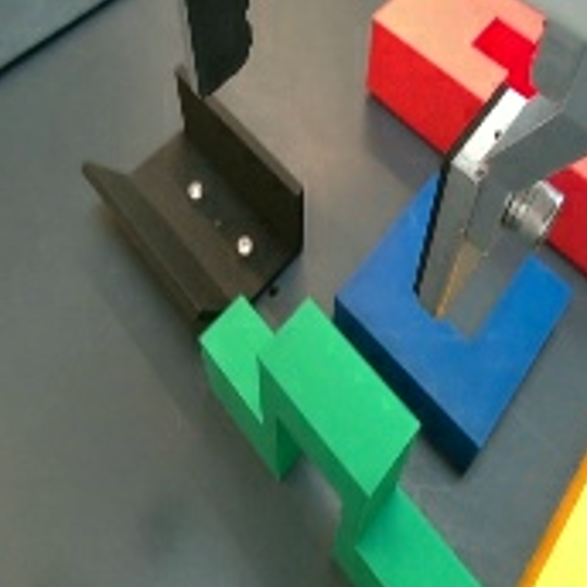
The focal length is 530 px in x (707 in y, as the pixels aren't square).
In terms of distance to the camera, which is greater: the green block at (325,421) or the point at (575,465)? It would be the point at (575,465).
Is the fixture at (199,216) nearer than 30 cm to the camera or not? No.
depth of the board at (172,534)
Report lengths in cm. Its depth is about 28.4 cm.
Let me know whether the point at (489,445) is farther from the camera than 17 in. No.
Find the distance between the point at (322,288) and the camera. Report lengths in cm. 34.6 cm from the camera.
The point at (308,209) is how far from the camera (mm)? About 372 mm from the camera.
